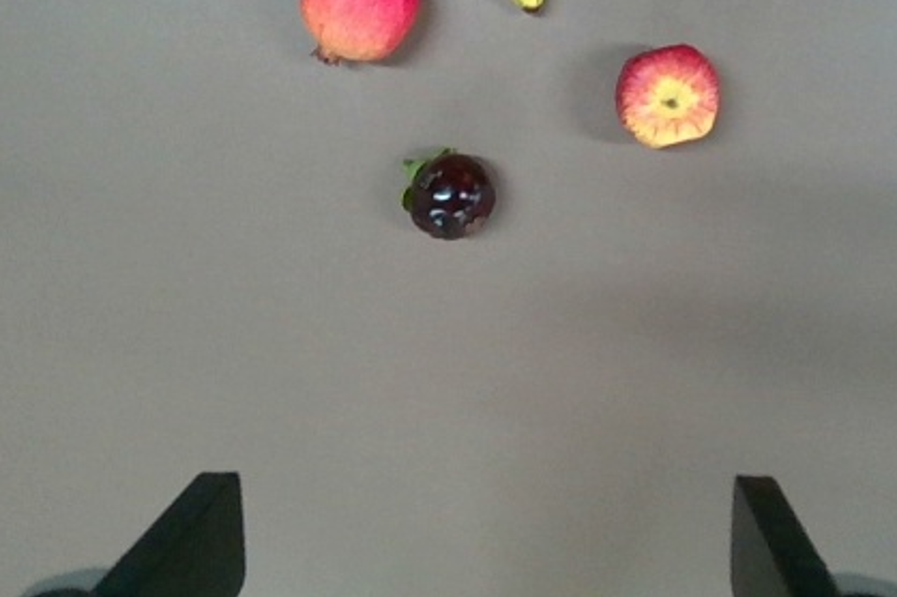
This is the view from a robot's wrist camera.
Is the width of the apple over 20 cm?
no
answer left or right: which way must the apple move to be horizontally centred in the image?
left
